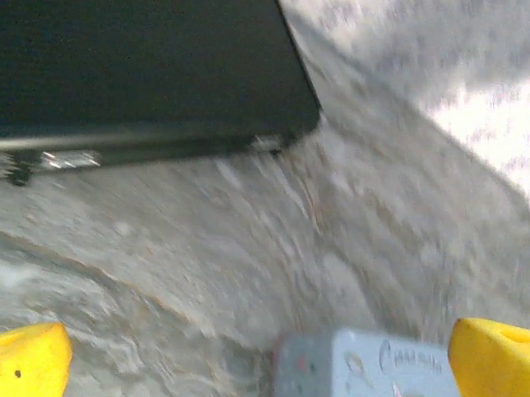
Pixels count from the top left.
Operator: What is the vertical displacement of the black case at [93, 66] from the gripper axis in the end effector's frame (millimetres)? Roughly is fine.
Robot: 44 millimetres up
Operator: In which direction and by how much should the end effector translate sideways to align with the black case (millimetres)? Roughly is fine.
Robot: 107 millimetres left
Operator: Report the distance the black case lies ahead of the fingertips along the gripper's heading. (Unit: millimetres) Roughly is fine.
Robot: 190 millimetres
